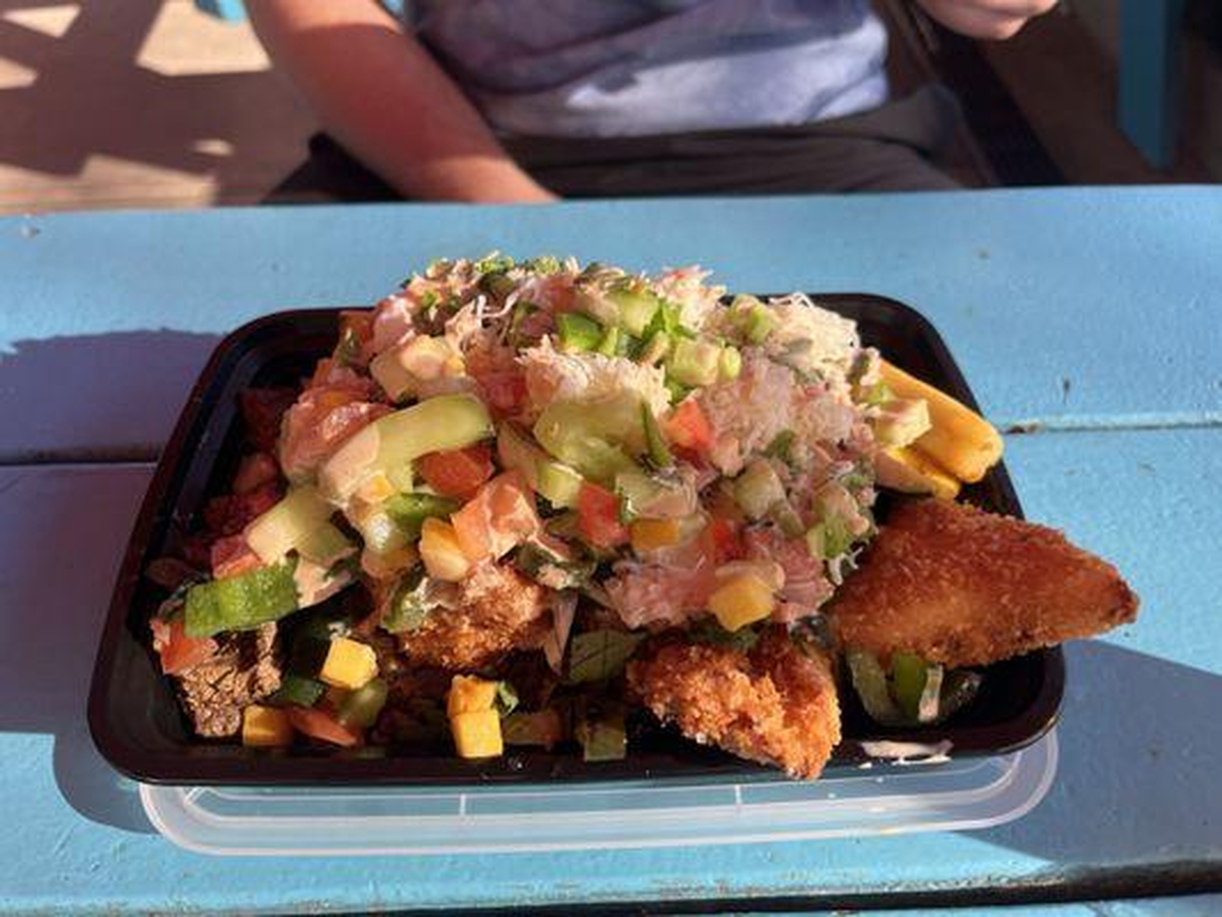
In this picture, how far from the camera is pixel column 1172, row 601? In millimeters, please. -> around 469 mm
What depth would a depth sensor at the camera report for the breaded fish fillet located at column 975, row 588? In millimeters, please. -> around 413 mm
The diced cucumber located at column 404, row 441 — depth? In millimeters, please. -> around 412 mm
Is the clear plastic lid less than 300 mm out from the lens? -> no
Could you estimate how far the black plastic tray is from the camera? In millimeters, please. -> around 396 mm
